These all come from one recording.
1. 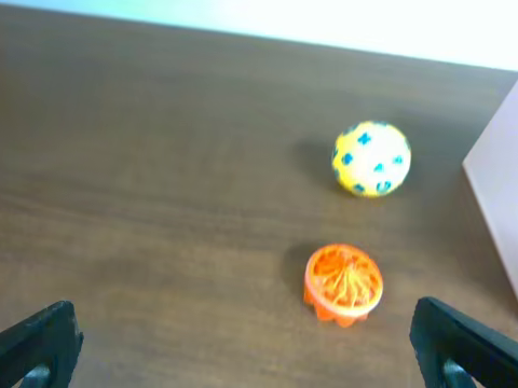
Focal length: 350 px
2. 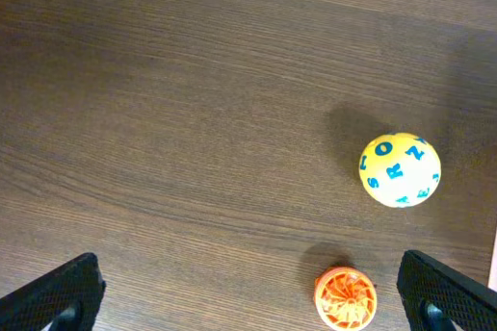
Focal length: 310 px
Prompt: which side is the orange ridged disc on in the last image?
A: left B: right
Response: B: right

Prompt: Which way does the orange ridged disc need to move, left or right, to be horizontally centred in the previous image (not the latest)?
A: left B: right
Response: A: left

